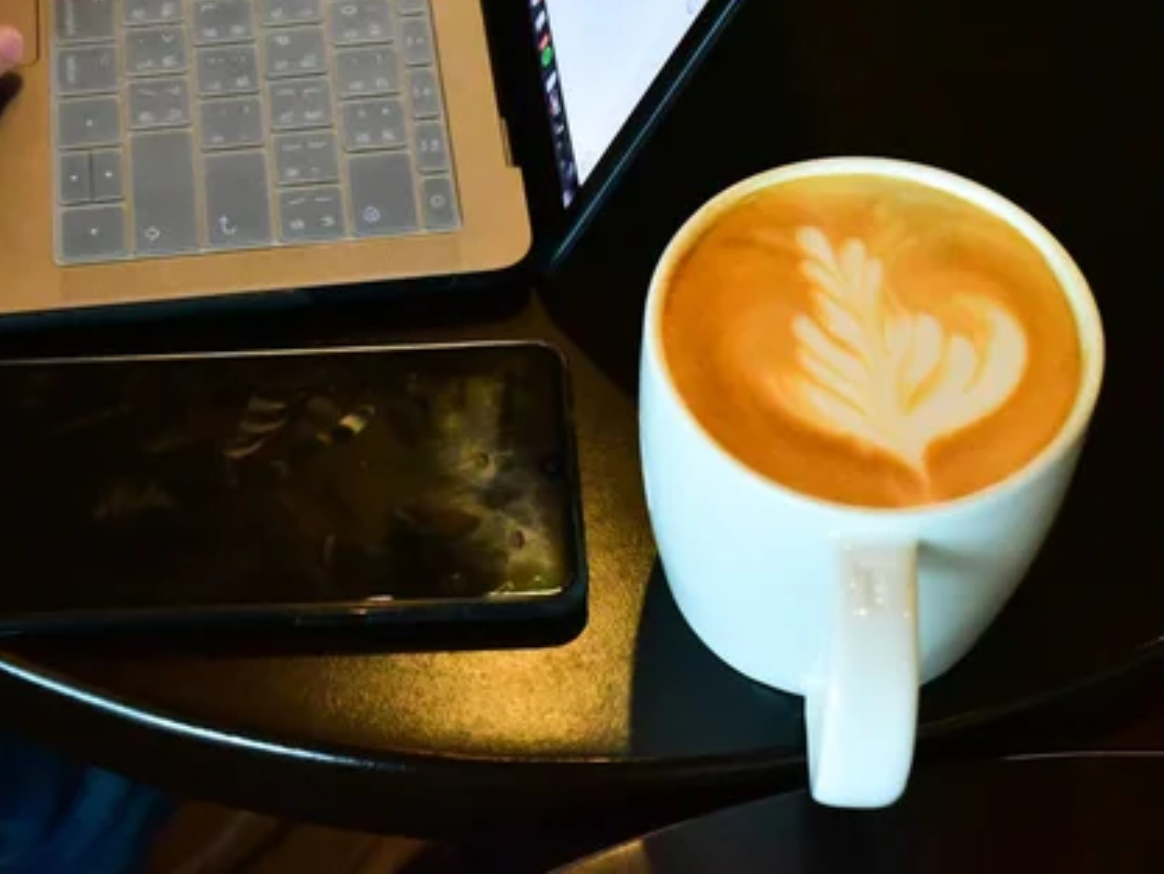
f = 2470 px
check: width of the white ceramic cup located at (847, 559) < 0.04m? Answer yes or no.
No

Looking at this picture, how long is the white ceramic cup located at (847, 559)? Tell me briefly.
around 0.130m

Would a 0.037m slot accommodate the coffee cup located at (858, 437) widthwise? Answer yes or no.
No

